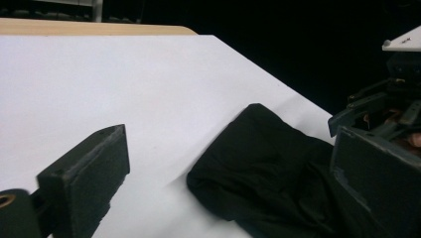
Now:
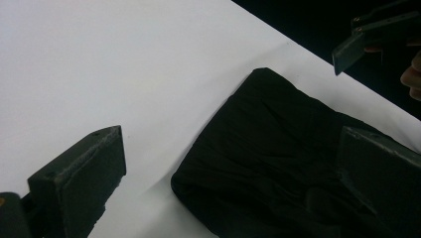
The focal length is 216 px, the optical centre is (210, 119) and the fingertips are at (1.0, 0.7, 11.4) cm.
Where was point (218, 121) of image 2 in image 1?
[221, 140]
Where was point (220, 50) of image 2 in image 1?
[223, 87]
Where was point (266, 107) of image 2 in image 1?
[258, 133]
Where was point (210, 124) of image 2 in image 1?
[216, 142]
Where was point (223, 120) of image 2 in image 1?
[225, 139]
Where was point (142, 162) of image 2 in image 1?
[163, 165]
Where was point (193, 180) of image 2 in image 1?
[205, 175]
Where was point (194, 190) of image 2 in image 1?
[204, 183]
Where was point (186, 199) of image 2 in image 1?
[197, 192]
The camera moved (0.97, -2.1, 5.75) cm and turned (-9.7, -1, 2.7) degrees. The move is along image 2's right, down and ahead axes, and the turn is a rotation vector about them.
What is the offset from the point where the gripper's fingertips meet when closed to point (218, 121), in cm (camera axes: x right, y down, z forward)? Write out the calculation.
In image 1: (221, 140)
Lens distortion: small
With the camera's turn undone = (221, 140) rotated by (9.7, 1, -2.7) degrees = (225, 103)
Disparity in y = 103 - 121 = -18 px
Pixels from centre = 103 - 119 = -16 px
Depth = (focal length * move down - pixels from centre * move ahead) / disparity = (216 * (-2.1) - (-16) * 5.75) / (-18) = (-453.6 - (-92)) / (-18) = -361.6 / (-18) = 20.1 cm
Right of the camera = (x - centre x) * depth / focal length = (218 - 210) * 20.1 / 216 = 0.7 cm
Down from the camera = (y - centre y) * depth / focal length = (121 - 119) * 20.1 / 216 = 0.2 cm
Offset = (right, down, depth) - fingertips = (0.7, 0.2, 20.1) - (1.0, 0.7, 11.4) = (-0.3, -0.5, 8.7) cm
Between the fingers? no
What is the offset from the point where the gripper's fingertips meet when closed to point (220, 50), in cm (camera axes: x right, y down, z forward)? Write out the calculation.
In image 1: (223, 87)
Lens distortion: small
With the camera's turn undone = (223, 87) rotated by (9.7, 1, -2.7) degrees = (225, 48)
Disparity in x = 225 - 220 = 5 px, too small to triangulate
Estimated depth ~ 30.7 cm
Right of the camera = (x - centre x) * depth / focal length = (220 - 210) * 30.7 / 216 = 1.4 cm
Down from the camera = (y - centre y) * depth / focal length = (50 - 119) * 30.7 / 216 = -9.8 cm
Offset = (right, down, depth) - fingertips = (1.4, -9.8, 30.7) - (1.0, 0.7, 11.4) = (0.4, -10.5, 19.3) cm
Between the fingers? no
